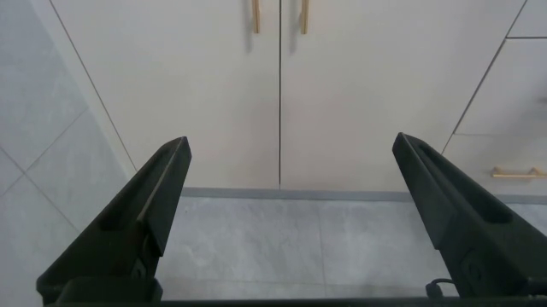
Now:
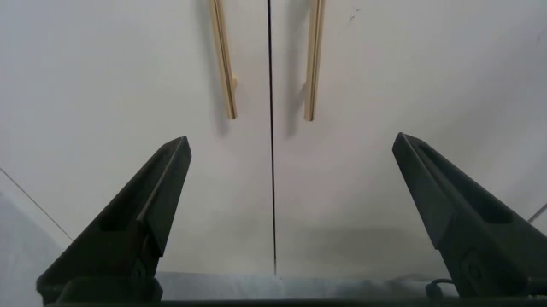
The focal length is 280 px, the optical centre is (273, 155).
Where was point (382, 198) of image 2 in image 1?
[351, 103]
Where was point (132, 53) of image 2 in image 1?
out of view
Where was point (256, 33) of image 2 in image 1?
out of view
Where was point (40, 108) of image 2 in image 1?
[147, 29]
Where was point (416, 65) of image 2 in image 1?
out of view
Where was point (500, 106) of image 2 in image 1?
[411, 29]
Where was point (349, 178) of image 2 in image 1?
[328, 85]
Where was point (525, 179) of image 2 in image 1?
[440, 88]
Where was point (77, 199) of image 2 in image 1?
[149, 104]
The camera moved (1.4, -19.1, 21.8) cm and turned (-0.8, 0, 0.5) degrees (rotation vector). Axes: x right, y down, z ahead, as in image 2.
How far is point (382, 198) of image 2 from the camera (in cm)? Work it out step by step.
Same point in image 1: (351, 103)
Lens distortion: small
With the camera's turn undone = (351, 103) rotated by (0.8, 0, -0.5) degrees = (351, 98)
Parallax in y = 98 − 198 = -100 px
Pixels from centre = 98 − 155 = -57 px
Depth = (focal length × move down − pixels from centre × move ahead) / parallax = (280 × (-19.1) − (-57) × 21.8) / (-100) = (-5348 − (-1242.6)) / (-100) = -4105.4 / (-100) = 41.1 cm
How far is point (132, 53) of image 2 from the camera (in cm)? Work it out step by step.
Same point in image 1: out of view, so can't triangulate
Depth ≈ 25.3 cm
